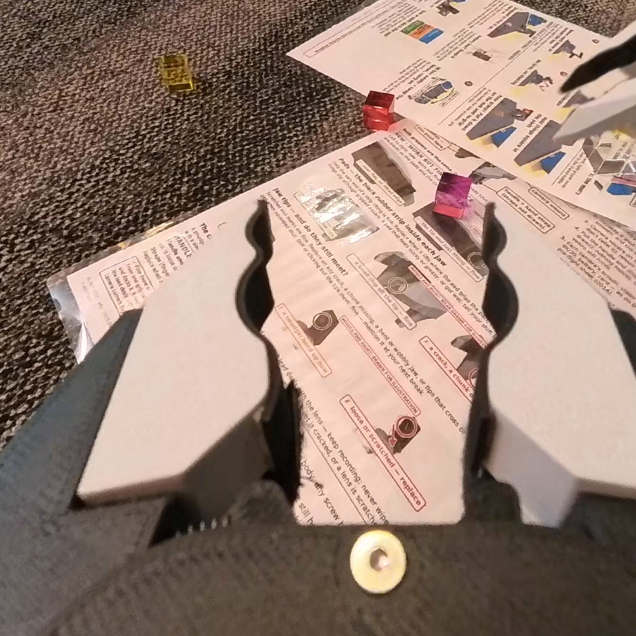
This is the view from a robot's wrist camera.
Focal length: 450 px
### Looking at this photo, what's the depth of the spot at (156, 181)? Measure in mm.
The distance between the lens and the spot at (156, 181) is 393 millimeters.

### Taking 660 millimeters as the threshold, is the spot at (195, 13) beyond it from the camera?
No

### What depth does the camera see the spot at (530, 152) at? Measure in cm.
The estimated depth of the spot at (530, 152) from the camera is 37.8 centimeters.

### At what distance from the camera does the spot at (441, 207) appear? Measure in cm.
From the viewpoint of this photo, the spot at (441, 207) is 34.6 centimeters away.

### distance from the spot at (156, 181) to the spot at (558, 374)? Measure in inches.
The actual distance between the spot at (156, 181) and the spot at (558, 374) is close to 15.1 inches.

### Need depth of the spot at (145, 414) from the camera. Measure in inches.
The camera sees the spot at (145, 414) at a depth of 3.1 inches.

